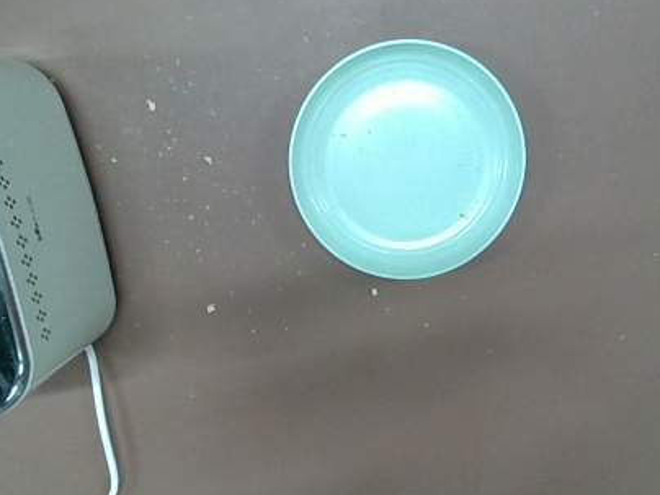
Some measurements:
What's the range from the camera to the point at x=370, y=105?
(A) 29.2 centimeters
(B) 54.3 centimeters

(B) 54.3 centimeters

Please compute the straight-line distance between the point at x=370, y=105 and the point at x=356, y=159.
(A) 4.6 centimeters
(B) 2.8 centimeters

(A) 4.6 centimeters

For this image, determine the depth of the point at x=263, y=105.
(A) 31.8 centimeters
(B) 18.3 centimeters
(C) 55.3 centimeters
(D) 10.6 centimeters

(C) 55.3 centimeters

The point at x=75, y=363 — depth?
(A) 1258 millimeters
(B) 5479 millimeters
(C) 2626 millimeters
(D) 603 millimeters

(D) 603 millimeters

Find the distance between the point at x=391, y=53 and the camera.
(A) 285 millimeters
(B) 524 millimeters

(B) 524 millimeters

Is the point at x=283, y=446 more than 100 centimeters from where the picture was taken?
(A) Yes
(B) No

(B) No

